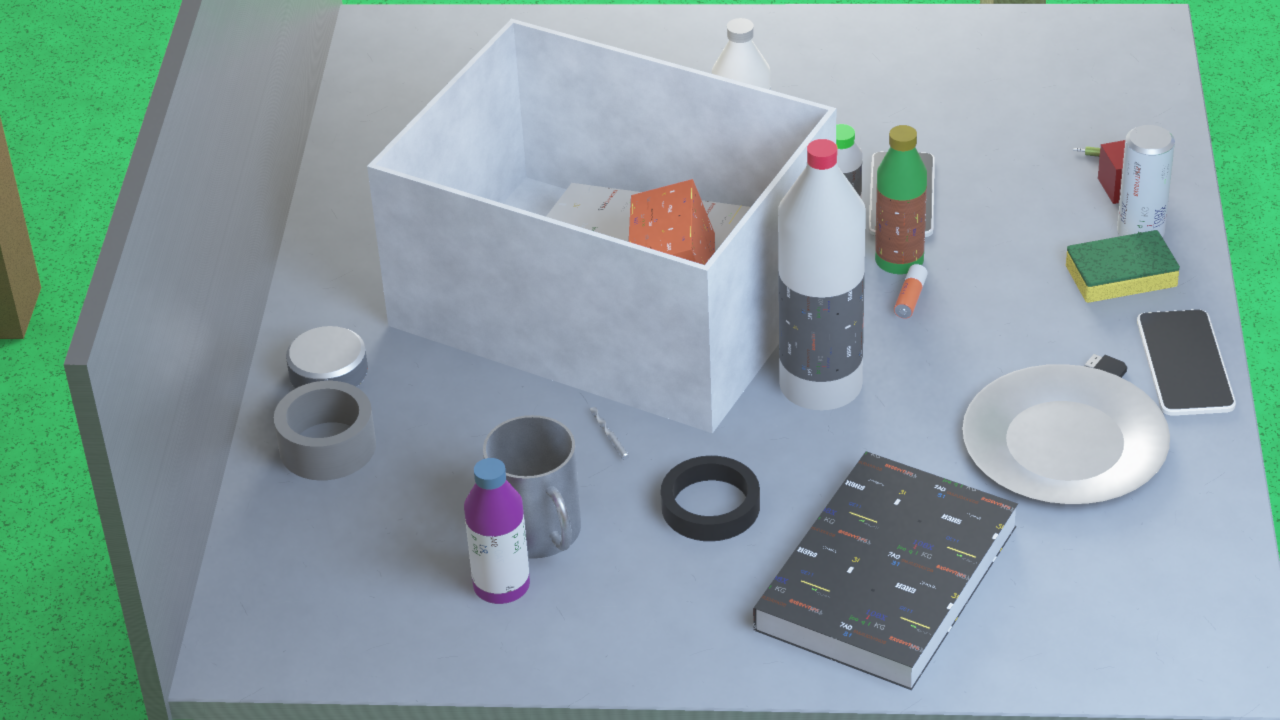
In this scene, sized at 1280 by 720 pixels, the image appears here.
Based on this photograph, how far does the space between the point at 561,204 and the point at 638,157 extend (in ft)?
0.339

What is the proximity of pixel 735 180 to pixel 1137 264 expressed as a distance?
1.476 feet

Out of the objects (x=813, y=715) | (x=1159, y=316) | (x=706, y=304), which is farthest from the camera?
(x=1159, y=316)

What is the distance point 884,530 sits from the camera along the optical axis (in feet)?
8.845

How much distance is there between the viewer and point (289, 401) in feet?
9.353

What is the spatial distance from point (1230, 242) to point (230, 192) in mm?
1851

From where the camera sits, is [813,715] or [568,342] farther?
[568,342]

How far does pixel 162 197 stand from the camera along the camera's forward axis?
8.438ft

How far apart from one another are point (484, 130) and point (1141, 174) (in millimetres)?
728

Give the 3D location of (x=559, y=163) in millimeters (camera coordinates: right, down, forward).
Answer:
(-93, -226, 3156)

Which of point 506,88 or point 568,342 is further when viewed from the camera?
point 506,88

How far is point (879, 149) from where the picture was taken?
321.5 centimetres

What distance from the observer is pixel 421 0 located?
4738mm

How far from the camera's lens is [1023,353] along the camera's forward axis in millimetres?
2934

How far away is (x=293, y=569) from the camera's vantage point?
273.4 cm

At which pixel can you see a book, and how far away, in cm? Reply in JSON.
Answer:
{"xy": [886, 569], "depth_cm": 265.6}

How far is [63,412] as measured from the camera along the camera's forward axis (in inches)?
156.34

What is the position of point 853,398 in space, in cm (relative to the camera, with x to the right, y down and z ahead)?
(22.5, 4.1, 288.8)
